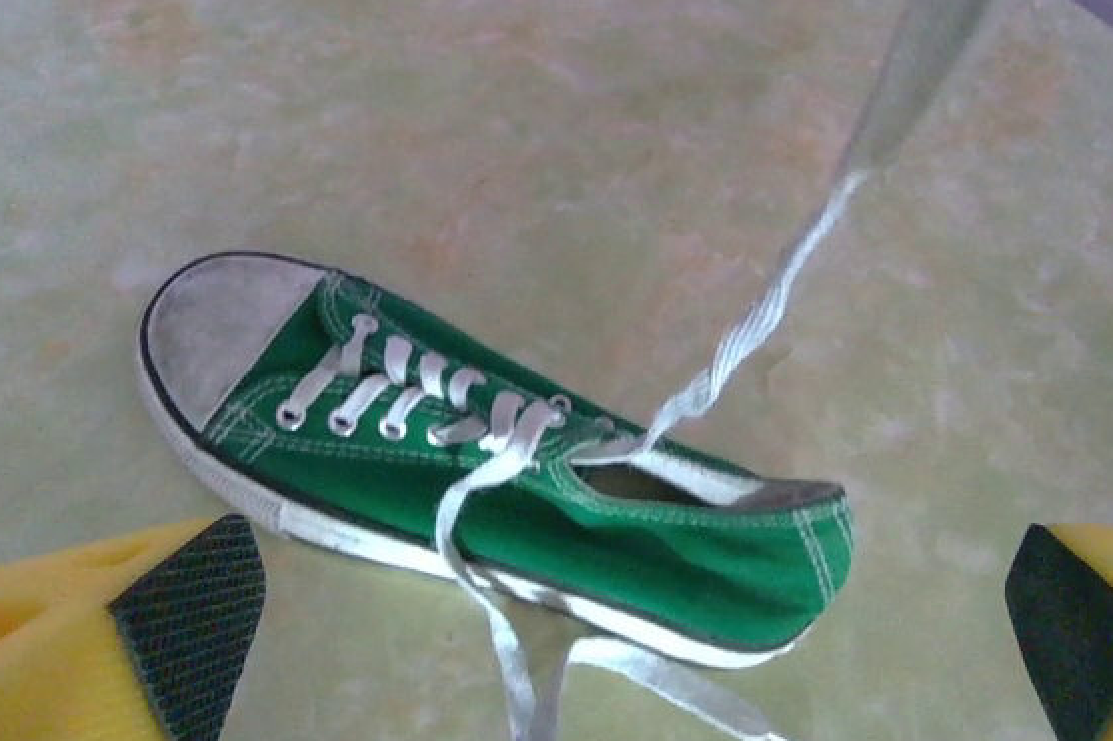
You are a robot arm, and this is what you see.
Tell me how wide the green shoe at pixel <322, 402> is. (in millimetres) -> About 73 millimetres, judging by the image.
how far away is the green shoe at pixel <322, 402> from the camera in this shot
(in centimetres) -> Maybe 26.3 centimetres.
